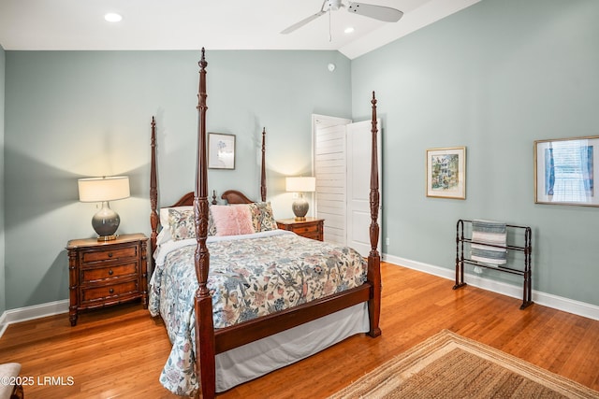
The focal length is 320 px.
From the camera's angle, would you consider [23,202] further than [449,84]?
No

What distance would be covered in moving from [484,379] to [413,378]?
0.49 m

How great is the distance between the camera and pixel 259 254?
107 inches

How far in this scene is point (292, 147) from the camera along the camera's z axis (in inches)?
199

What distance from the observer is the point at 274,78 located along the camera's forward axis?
4.81 m

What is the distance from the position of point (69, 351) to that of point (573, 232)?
484cm

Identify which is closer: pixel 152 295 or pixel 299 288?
pixel 299 288

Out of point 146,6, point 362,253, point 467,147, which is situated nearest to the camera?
point 146,6

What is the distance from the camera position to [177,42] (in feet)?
12.1

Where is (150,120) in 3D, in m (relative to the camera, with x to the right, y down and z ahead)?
(-1.79, -0.95, 3.79)

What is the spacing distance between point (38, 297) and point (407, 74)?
17.8ft

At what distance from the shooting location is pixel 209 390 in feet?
6.30

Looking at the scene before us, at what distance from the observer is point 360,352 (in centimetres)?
256

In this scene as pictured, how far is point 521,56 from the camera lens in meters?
3.57

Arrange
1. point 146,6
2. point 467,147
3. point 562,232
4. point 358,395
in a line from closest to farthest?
point 358,395, point 146,6, point 562,232, point 467,147

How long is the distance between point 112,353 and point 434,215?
408cm

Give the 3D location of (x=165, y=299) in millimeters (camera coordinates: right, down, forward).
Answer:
(-1172, 874, 2764)

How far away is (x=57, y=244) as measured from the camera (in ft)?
11.0

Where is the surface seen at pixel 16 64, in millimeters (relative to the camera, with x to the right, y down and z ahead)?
(-2780, -1332, 3109)

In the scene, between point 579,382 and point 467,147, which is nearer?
point 579,382

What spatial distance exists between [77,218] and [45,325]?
1.08 metres

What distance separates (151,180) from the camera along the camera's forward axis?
146 inches

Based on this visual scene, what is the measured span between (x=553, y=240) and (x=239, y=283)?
11.1 ft
